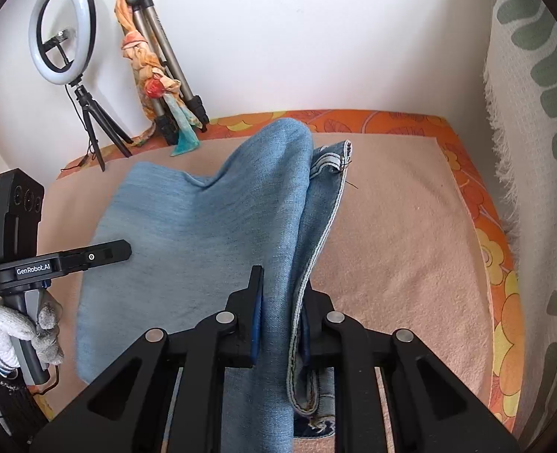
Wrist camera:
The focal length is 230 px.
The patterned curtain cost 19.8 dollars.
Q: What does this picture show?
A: A black gripper is at a piece of blue fabric on a covered surface, with a second gripper held by a gloved hand at the left and a ring light in the background.
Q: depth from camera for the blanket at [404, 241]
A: It's roughly 19.7 cm from the lens.
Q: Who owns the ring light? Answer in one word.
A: Unknown
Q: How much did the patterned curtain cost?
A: The patterned curtain cost 19.8 dollars.
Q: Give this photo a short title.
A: Gripper Handling Blue Fabric
